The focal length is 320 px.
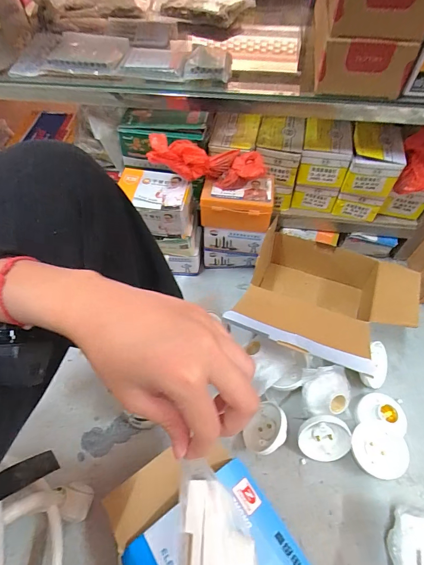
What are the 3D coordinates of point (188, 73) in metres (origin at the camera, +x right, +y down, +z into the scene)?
(-0.034, -0.305, 0.465)

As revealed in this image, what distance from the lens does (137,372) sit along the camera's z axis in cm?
16.6

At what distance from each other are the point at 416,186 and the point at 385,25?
25.6 cm

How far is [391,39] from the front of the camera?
0.373 metres

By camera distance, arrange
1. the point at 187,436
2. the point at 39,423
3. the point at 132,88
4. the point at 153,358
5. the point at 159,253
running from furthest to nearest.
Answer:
the point at 39,423 → the point at 132,88 → the point at 159,253 → the point at 187,436 → the point at 153,358

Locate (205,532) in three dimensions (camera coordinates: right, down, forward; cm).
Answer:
(-0.4, 15.5, 19.7)

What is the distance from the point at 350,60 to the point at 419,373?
1.689ft

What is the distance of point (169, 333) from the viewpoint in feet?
0.564

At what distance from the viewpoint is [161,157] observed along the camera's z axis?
1.571ft

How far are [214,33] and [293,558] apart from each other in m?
0.807

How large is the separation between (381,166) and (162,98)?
359mm

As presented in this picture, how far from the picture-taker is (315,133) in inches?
22.24

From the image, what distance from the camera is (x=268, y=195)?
535 mm

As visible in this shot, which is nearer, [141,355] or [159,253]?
[141,355]

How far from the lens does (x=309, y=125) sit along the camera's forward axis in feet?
1.843

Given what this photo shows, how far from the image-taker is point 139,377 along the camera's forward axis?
0.167 m

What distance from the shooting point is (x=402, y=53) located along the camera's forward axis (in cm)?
38.7

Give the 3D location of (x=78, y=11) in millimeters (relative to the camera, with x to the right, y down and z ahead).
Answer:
(-232, -471, 553)

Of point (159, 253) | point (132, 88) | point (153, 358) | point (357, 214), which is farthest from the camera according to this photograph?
point (357, 214)

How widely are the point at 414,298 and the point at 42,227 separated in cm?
52.5

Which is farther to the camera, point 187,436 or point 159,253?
point 159,253

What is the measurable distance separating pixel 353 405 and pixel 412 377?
12.6 cm

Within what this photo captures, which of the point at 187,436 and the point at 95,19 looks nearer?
the point at 187,436
